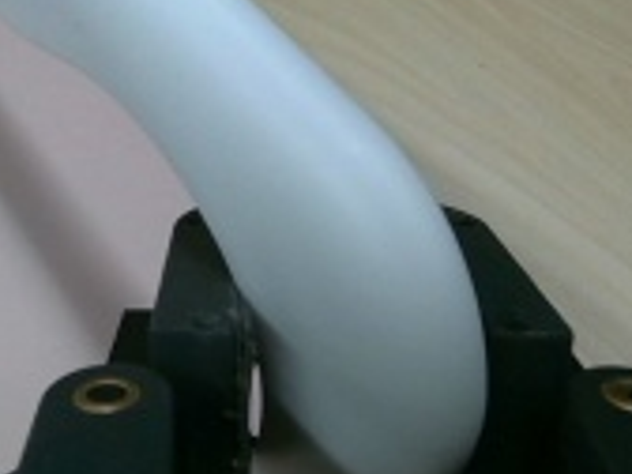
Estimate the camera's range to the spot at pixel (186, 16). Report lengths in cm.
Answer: 8
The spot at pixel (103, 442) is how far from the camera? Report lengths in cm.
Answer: 6
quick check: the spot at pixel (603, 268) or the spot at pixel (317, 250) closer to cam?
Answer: spot at pixel (317, 250)
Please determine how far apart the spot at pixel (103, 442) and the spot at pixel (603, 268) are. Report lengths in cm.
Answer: 28
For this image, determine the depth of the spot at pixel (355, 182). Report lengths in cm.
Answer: 8
